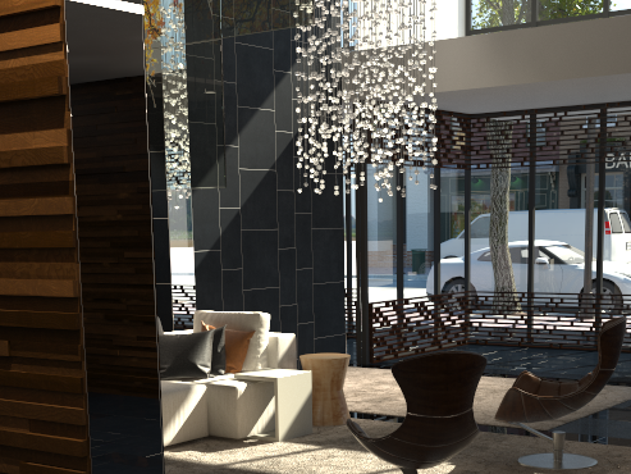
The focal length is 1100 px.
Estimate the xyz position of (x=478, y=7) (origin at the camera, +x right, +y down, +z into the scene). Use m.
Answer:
(1.94, -2.68, 13.83)

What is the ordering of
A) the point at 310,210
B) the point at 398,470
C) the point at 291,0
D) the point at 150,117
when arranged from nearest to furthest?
the point at 291,0 < the point at 150,117 < the point at 398,470 < the point at 310,210

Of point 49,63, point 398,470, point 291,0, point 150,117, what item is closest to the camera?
point 49,63

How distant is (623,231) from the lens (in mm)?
12728

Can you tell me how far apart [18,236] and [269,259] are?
7492mm

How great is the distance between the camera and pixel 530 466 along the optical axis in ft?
21.9

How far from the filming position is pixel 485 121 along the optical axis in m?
13.8

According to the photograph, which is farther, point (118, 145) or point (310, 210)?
point (310, 210)

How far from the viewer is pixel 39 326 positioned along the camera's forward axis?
129 inches

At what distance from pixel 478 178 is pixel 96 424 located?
10984 mm

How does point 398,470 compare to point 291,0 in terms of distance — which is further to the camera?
point 398,470

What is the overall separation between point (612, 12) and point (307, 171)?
13.4ft

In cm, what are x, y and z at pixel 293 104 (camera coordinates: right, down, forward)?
(-21, -125, 1116)

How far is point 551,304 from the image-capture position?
13.3m

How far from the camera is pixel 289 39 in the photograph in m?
11.1

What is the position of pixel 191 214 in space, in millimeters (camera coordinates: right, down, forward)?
(-1096, -178, 9946)

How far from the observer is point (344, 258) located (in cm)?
1185

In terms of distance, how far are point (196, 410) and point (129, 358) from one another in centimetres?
441

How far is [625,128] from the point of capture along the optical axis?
12.7 m

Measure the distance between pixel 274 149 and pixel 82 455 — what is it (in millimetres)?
7852

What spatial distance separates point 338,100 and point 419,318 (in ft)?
11.8

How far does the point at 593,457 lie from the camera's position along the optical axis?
272 inches
